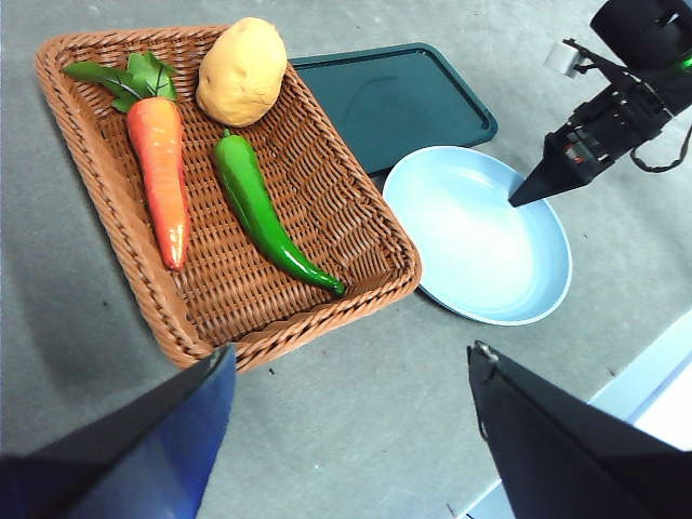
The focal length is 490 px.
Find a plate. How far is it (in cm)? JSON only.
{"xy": [475, 237], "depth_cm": 49.0}
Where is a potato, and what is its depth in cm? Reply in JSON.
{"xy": [241, 70], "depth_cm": 39.1}
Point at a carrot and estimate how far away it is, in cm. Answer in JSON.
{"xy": [160, 163], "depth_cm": 36.3}
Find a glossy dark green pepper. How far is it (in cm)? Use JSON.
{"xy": [260, 212], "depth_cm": 37.4}
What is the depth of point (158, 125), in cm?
37.2
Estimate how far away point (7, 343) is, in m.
0.31
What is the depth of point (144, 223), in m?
0.36
